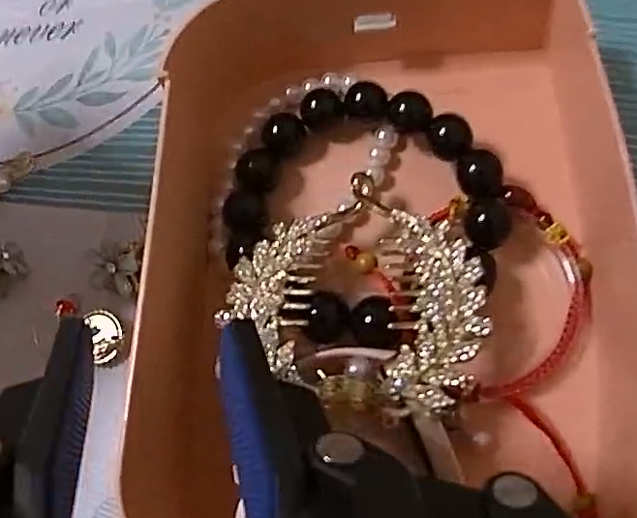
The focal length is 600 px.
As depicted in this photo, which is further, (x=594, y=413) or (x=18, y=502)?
(x=594, y=413)

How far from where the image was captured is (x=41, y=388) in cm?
9.1

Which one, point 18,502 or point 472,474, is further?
point 472,474

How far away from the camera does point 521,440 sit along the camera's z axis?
159mm

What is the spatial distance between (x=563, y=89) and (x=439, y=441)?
0.120 metres

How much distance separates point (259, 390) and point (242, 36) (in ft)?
0.419

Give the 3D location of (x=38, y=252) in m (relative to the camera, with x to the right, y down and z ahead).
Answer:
(-0.104, -0.001, 0.204)

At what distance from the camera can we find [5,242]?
208 mm

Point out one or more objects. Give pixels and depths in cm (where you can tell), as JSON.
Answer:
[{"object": "gold leaf hair comb", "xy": [357, 289], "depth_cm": 16.6}, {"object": "pink box", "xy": [588, 116], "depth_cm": 16.3}, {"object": "red cord bracelet", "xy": [569, 289]}, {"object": "black bead bracelet", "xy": [357, 106]}]

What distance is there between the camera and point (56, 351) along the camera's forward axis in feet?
0.328

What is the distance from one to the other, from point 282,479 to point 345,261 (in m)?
0.097

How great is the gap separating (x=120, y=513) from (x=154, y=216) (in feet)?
0.249

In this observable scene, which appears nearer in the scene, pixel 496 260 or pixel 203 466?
pixel 203 466

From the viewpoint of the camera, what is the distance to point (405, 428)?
0.148m

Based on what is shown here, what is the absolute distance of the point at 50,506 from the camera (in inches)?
2.76

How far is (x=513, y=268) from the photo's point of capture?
0.578ft

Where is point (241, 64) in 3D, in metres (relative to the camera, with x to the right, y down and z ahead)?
(-0.025, -0.065, 0.191)

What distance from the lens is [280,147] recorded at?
19.2cm
